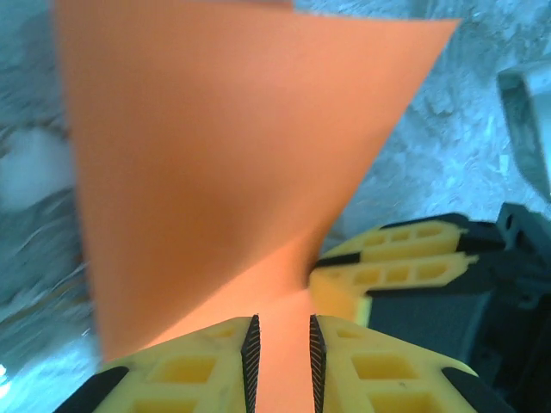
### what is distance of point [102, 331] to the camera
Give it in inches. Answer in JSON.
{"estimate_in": 3.8}

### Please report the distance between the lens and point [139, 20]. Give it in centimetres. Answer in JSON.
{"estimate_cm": 8.6}

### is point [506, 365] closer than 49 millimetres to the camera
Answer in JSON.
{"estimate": false}

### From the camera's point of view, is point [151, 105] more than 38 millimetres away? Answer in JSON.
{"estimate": true}

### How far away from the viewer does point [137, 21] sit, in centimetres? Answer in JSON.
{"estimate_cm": 8.6}

